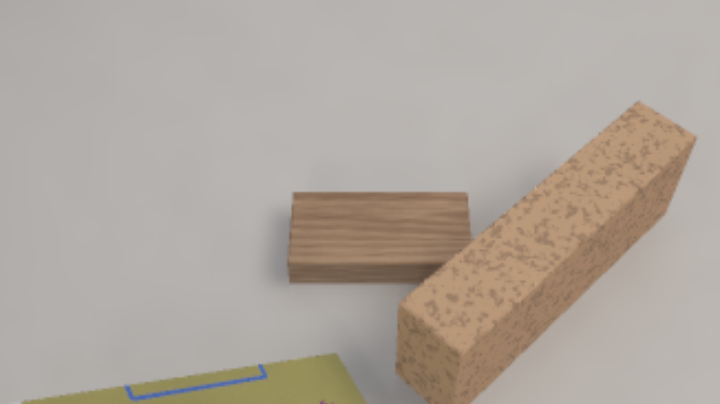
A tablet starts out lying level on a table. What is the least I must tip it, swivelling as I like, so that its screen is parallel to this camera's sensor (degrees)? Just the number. 39
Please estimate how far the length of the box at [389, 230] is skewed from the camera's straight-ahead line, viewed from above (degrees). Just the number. 89
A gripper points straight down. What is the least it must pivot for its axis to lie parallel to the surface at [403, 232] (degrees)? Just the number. 90
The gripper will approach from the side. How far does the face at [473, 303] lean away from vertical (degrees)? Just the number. 90
